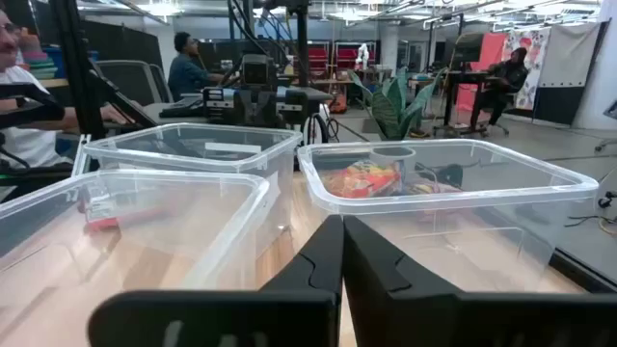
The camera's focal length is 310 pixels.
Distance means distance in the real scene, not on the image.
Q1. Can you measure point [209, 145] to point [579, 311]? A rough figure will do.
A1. 0.53 meters.

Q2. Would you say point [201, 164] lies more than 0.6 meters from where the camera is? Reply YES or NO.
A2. NO.

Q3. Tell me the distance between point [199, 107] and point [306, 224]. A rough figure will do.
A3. 0.76 meters.

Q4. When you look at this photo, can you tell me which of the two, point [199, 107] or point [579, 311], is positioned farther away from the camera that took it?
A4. Point [199, 107].

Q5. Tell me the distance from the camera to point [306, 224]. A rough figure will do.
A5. 0.52 meters.

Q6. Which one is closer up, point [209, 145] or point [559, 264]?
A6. Point [559, 264].

